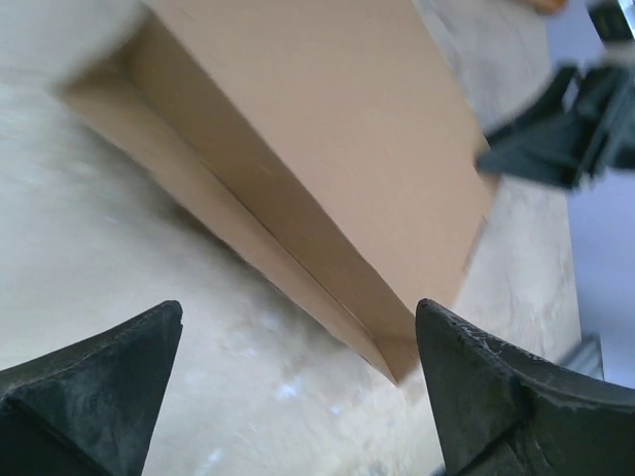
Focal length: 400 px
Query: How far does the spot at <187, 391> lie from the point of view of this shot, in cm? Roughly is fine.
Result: About 23 cm from the camera.
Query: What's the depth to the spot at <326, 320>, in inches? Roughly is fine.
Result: I'd say 11 in.
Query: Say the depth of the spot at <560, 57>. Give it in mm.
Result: The depth is 630 mm.
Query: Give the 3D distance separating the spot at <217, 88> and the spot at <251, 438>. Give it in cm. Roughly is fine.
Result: Somewhere around 21 cm.
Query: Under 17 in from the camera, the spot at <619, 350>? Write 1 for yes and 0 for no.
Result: 0
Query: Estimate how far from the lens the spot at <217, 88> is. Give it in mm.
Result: About 188 mm.
